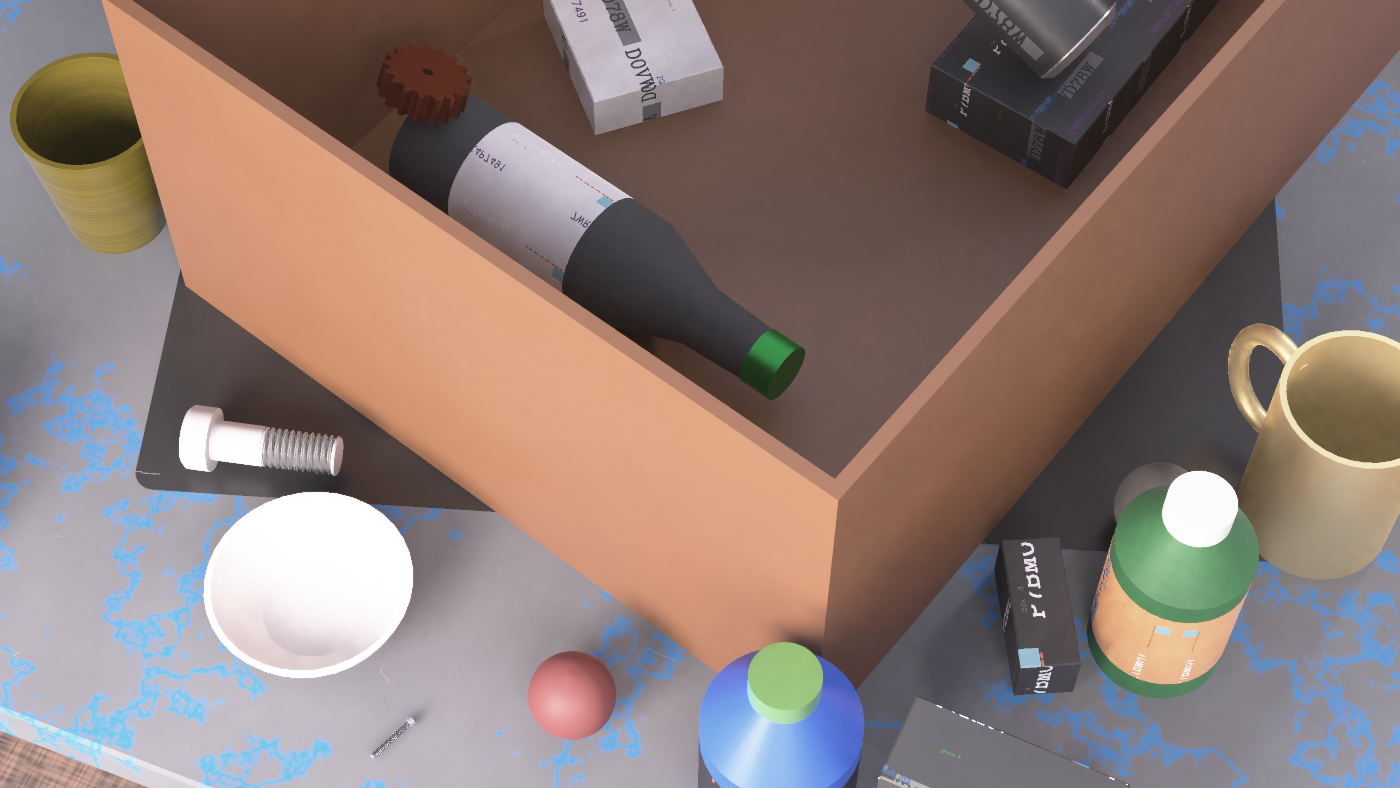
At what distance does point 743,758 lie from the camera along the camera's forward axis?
1.011m

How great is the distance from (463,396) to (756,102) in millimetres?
291

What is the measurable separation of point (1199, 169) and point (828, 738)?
31.9 cm

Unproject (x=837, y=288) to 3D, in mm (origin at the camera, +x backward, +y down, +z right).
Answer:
(-1263, -53, 70)

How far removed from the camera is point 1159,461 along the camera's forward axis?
1213 mm

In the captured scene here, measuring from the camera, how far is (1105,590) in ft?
3.653

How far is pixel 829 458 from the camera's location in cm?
120.9

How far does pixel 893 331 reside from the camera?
124.9cm

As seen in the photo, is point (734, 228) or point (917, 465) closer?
point (917, 465)

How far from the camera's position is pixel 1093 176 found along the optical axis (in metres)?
1.302

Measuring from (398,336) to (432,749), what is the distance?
0.616 ft

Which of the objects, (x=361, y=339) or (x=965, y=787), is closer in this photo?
(x=965, y=787)

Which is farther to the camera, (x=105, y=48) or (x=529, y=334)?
(x=105, y=48)

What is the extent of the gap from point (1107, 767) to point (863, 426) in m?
0.207

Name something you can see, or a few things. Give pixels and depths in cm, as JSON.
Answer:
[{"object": "bottle", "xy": [780, 723], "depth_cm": 99.7}, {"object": "ball", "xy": [572, 695], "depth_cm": 110.3}]

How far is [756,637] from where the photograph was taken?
1091mm

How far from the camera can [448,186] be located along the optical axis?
4.066 feet

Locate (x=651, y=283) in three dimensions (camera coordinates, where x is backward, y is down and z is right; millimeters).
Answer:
(-1202, -53, -23)
